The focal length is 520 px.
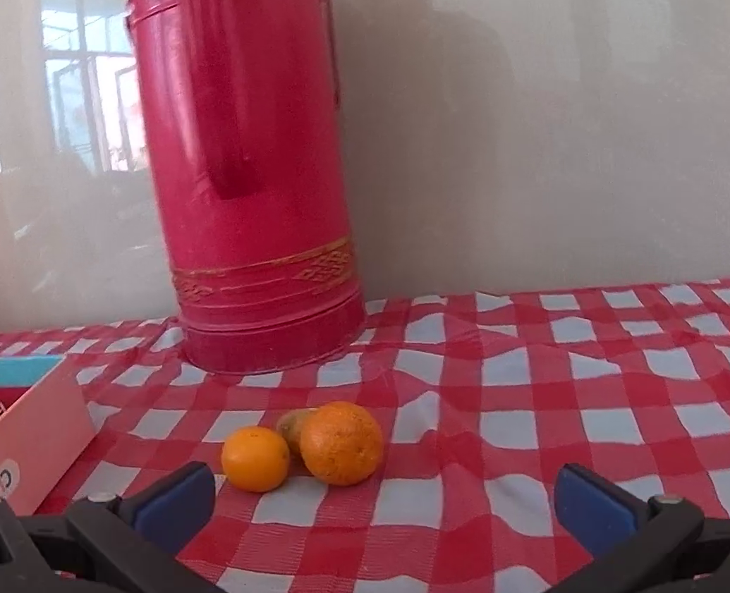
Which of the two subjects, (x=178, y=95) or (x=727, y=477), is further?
(x=178, y=95)

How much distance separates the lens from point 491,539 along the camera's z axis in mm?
185

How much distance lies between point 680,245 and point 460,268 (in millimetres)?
219

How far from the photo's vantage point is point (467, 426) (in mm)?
269

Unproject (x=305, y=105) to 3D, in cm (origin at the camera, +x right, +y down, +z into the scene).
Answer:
(-4.1, -13.0, 34.1)

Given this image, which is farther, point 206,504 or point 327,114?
point 327,114

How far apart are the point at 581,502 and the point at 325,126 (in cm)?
31.5

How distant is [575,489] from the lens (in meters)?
0.11

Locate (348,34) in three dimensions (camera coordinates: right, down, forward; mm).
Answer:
(-17, -238, 435)

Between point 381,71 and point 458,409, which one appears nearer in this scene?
point 458,409

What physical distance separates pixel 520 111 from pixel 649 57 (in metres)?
0.14

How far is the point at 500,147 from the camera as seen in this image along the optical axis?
447 millimetres

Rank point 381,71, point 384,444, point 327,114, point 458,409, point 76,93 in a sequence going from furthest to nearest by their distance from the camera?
point 76,93, point 381,71, point 327,114, point 458,409, point 384,444

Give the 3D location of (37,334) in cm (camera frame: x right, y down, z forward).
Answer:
(-38.1, 3.6, 52.6)

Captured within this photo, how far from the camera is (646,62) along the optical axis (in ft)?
1.30

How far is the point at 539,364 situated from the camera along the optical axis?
1.050 ft

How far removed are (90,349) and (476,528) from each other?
40.5 centimetres

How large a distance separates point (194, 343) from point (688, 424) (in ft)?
1.10

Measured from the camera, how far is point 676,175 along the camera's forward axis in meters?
0.42

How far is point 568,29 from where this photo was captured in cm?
40.1

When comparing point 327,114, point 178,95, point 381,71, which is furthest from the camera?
point 381,71

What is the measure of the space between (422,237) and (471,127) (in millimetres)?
111

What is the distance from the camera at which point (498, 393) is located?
0.30 m
